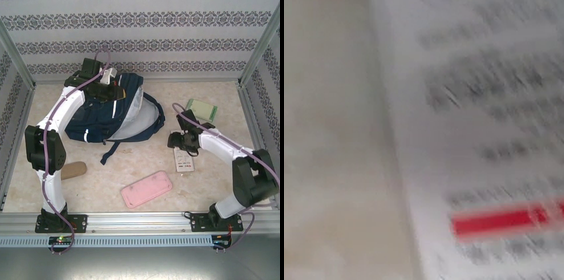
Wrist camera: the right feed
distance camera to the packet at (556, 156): 13.7 cm
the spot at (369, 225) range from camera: 15.0 cm
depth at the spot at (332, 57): 14.9 cm
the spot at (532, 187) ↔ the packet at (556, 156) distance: 1.1 cm
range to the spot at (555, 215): 13.8 cm
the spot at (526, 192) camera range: 13.9 cm
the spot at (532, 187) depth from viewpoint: 13.9 cm
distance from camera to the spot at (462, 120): 14.2 cm
